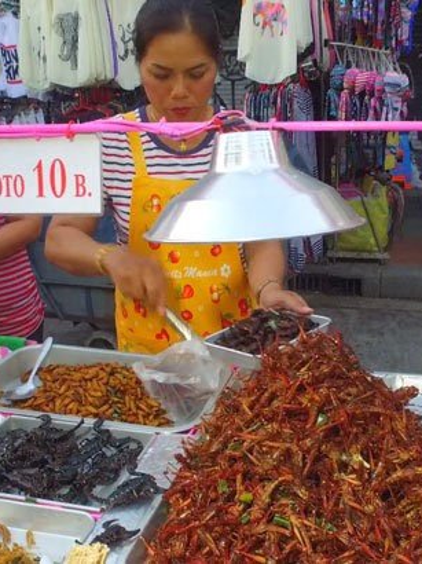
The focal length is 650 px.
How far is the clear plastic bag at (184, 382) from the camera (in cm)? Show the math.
Edge pixels: (147, 356), (199, 419)
Physical size ≈ 26.3 cm
Size in the image = sqrt((199 - 147)^2 + (419 - 356)^2) = 82 px
Distance from the camera = focal length * physical size / size in the image = 650 * 26.3 / 82 = 208.5 cm
